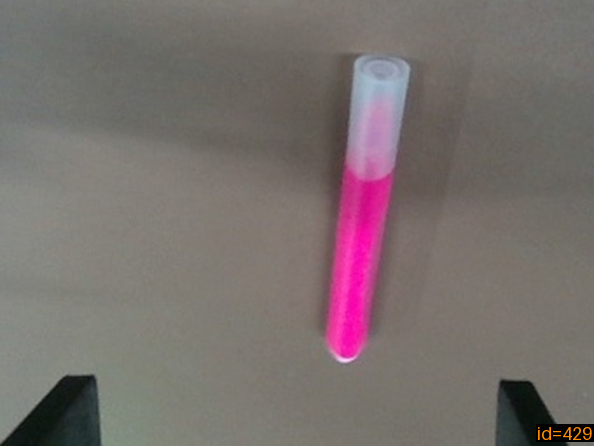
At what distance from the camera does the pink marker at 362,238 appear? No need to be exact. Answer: 0.22 m
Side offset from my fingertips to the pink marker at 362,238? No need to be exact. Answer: right 0.02 m
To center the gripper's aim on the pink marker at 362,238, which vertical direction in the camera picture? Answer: up
